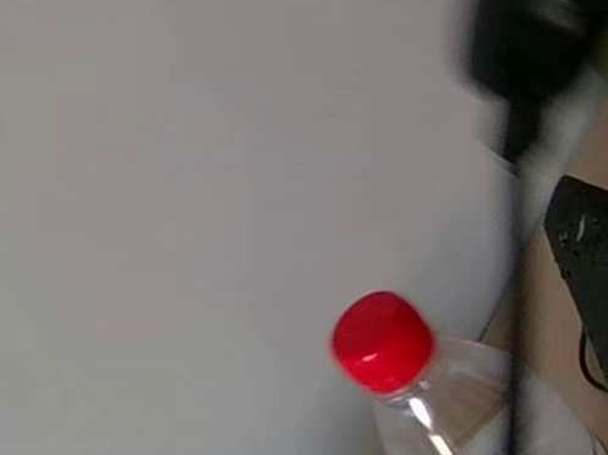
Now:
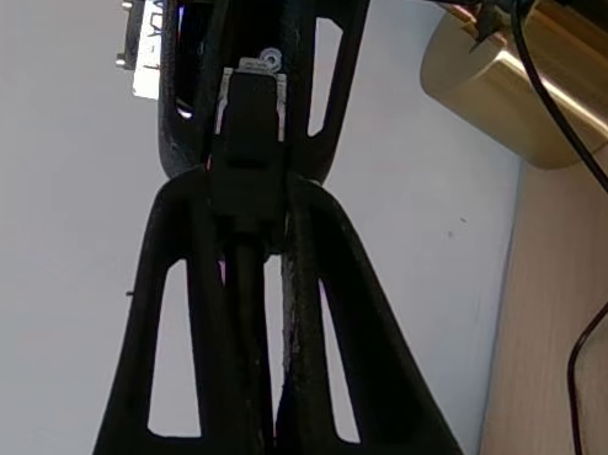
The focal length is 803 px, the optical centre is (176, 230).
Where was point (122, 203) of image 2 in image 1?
[245, 17]
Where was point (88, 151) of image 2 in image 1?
out of view
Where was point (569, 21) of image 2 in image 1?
out of view
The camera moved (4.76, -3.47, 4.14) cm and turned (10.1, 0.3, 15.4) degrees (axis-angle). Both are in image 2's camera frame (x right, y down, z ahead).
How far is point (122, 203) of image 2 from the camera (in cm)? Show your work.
In image 1: (245, 17)
Lens distortion: small
Corrected for the turn = (245, 17) rotated by (-10.1, -0.3, -15.4) degrees = (200, 152)
Disparity in x = 200 - 122 = 78 px
Pixels from centre = 200 - 176 = 24 px
Depth = (focal length * move right - pixels from centre * move ahead) / disparity = (803 * 4.76 - 24 * 4.14) / 78 = (3822.28 - 99.36) / 78 = 3722.92 / 78 = 47.7 cm
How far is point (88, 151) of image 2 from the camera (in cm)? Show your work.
In image 1: out of view, so can't triangulate
Depth by eye ≈ 48.0 cm
